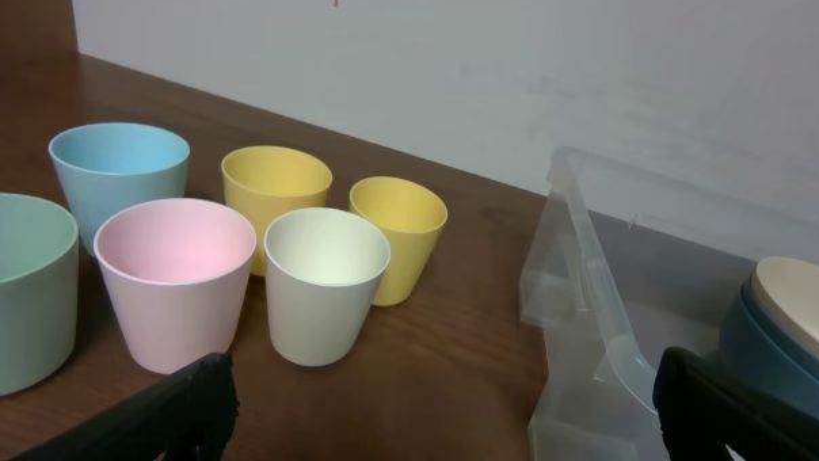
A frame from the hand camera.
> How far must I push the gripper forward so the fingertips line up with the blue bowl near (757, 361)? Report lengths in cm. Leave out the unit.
17.6
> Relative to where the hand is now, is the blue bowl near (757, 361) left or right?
right
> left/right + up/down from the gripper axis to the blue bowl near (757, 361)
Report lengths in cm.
right: 24.0 and down: 16.8
